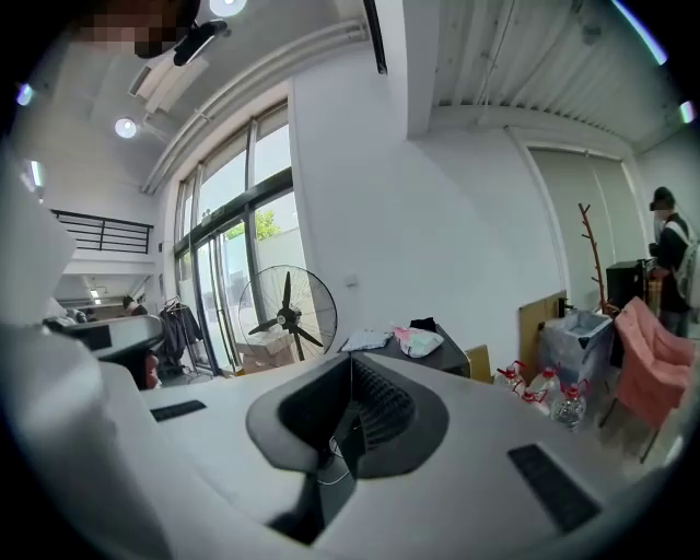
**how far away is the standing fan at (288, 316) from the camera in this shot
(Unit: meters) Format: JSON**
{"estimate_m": 1.25}

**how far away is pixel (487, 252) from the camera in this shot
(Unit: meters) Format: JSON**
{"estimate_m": 1.17}

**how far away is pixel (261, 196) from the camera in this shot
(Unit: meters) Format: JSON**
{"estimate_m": 2.04}

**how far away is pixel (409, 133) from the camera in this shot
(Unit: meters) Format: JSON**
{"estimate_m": 1.19}

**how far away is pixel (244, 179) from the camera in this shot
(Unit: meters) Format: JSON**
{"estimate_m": 2.20}

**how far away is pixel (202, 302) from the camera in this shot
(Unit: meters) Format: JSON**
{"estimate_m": 2.56}

